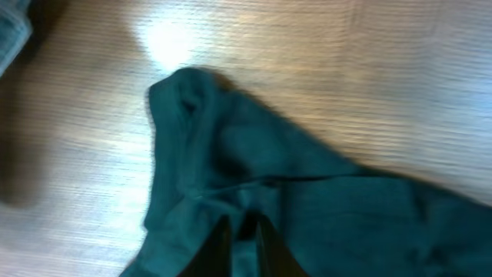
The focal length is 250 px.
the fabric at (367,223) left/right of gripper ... Right.
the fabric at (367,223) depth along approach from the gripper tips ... 1.2 inches.
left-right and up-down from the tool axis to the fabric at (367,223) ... Right: 2.6 inches / down: 1.1 inches.
